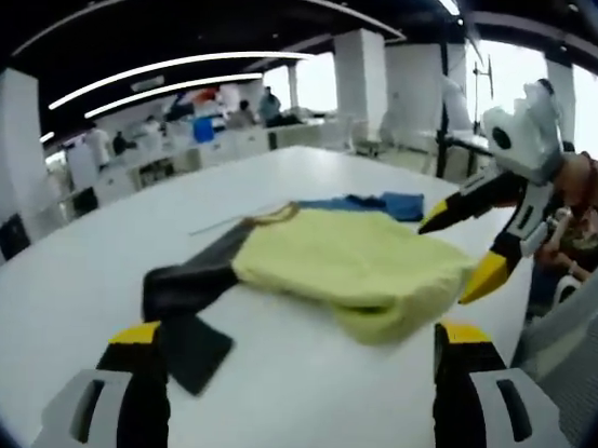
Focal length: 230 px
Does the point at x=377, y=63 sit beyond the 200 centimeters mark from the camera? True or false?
true
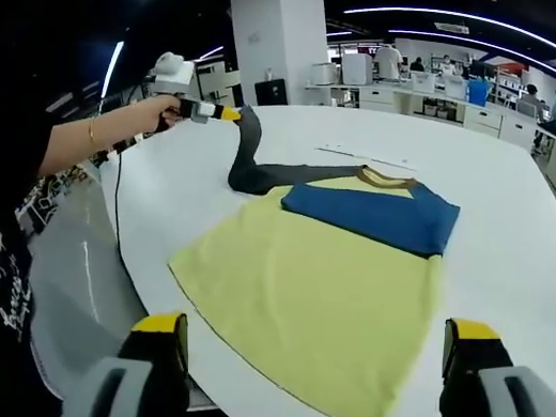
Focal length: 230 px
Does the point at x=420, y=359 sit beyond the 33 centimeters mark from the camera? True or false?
false
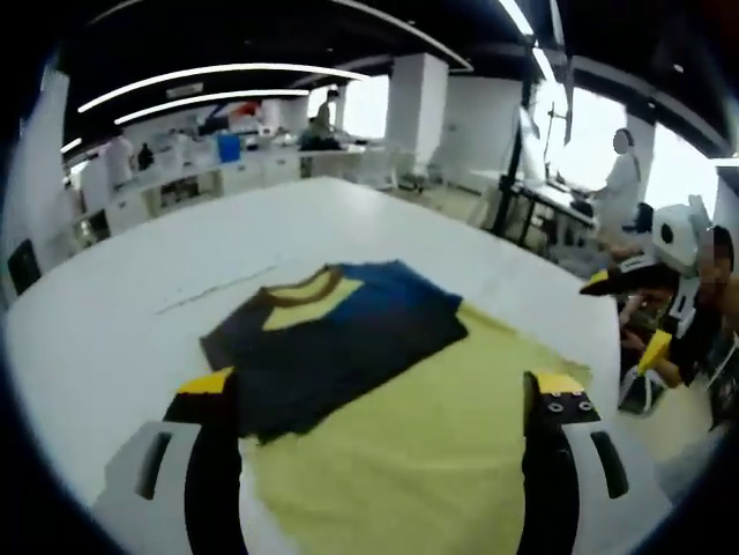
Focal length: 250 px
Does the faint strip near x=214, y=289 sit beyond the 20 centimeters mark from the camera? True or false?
true
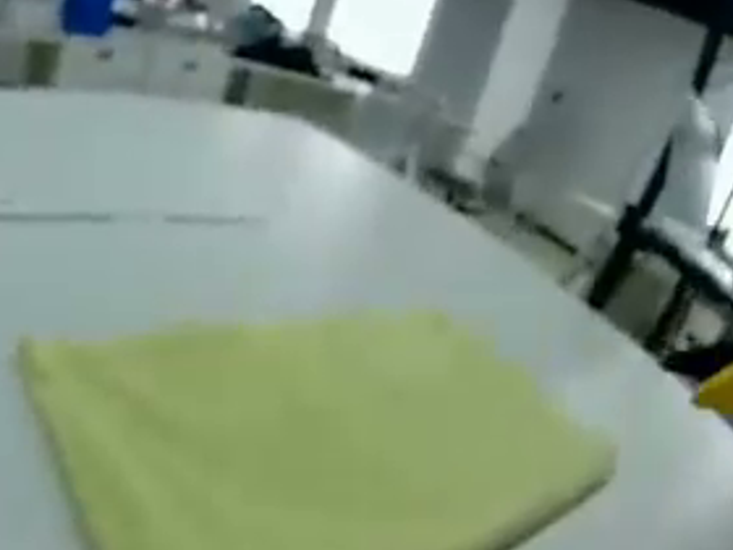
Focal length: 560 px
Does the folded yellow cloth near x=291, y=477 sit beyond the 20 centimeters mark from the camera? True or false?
true
